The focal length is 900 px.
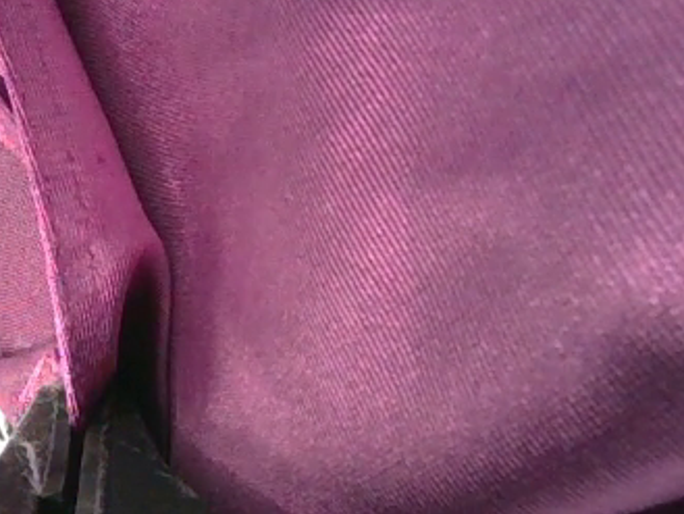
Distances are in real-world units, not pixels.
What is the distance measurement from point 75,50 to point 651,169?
0.292 ft

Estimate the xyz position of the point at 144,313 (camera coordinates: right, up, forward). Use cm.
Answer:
(-2.9, -0.8, 13.0)

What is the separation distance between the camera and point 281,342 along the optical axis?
0.373ft

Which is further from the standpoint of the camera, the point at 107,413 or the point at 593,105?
the point at 107,413

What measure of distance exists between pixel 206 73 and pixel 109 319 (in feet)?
0.12

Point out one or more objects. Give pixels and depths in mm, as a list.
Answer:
- napkin (603, 105): 80 mm

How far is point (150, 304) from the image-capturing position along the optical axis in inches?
5.10

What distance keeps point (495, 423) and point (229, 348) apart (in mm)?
42

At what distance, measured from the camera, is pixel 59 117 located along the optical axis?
0.13m

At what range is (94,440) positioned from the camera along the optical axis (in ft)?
0.36

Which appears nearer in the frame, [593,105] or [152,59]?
[593,105]

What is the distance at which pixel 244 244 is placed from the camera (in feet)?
0.38

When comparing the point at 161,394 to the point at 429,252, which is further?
the point at 161,394

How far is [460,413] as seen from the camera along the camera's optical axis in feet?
0.31

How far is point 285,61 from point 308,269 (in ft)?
0.08

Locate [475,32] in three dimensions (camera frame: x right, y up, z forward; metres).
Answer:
(0.011, 0.020, 0.086)

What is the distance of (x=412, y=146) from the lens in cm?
9.4

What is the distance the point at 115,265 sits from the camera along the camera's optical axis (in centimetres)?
12.5
